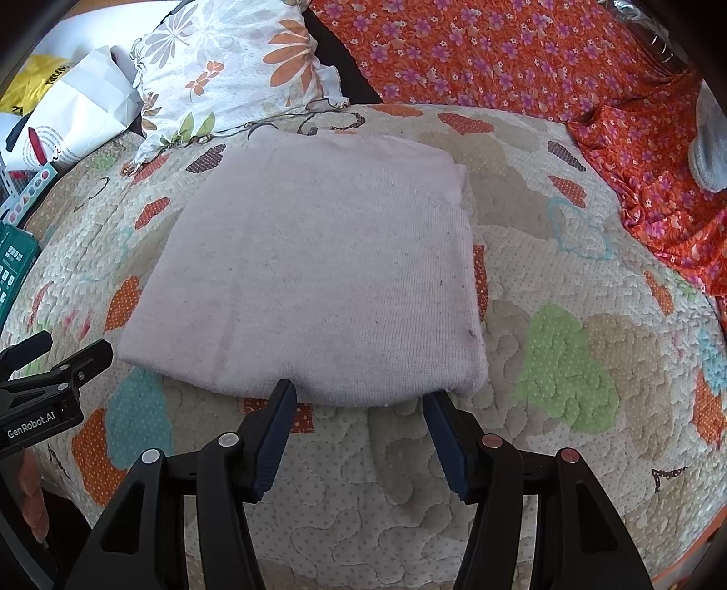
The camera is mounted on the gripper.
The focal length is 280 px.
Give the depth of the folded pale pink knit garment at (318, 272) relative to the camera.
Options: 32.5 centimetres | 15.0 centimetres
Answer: 15.0 centimetres
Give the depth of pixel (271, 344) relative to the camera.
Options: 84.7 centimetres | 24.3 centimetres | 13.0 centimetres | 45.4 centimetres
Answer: 13.0 centimetres
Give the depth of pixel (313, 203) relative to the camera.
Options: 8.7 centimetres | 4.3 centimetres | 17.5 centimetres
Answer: 17.5 centimetres
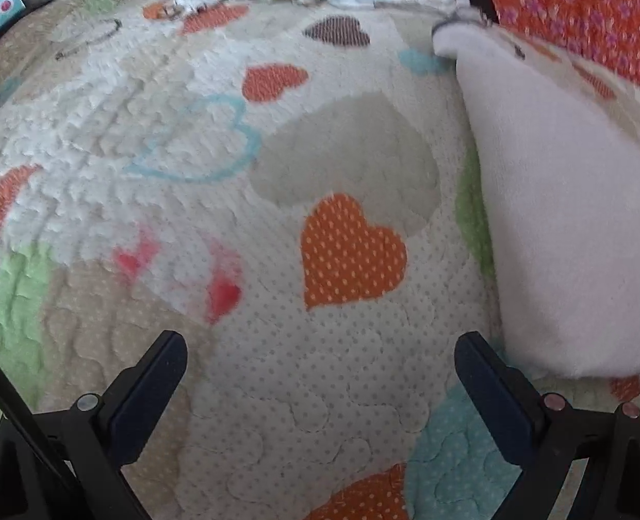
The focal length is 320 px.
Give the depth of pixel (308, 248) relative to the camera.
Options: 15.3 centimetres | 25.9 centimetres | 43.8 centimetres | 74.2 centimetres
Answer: 15.3 centimetres
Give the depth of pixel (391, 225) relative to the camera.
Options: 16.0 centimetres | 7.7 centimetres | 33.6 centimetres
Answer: 16.0 centimetres
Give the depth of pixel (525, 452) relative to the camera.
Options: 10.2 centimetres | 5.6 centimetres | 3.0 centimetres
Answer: 5.6 centimetres
